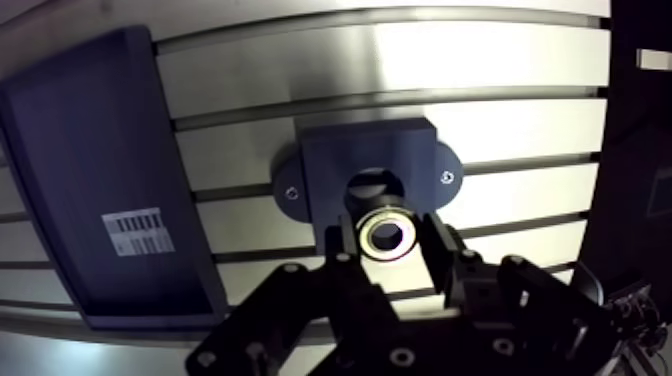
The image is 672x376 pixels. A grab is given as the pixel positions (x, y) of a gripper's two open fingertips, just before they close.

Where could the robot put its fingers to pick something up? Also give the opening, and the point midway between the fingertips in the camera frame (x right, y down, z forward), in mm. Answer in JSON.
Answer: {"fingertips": [[116, 85], [178, 62]], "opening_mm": 43, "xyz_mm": [-102, -68, 198]}

